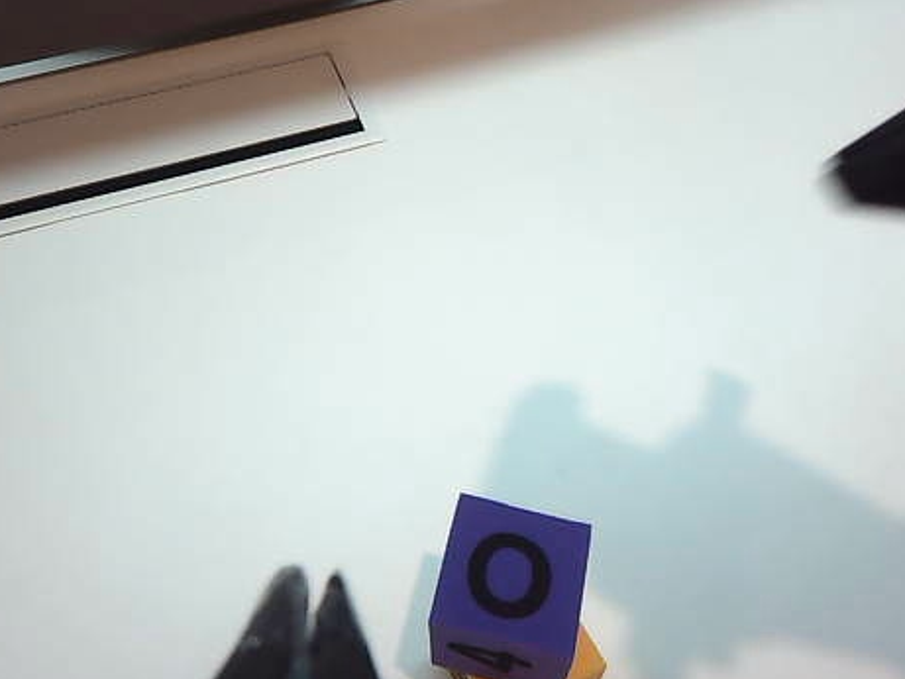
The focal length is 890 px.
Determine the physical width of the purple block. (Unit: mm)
50 millimetres
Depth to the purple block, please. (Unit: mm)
315 millimetres
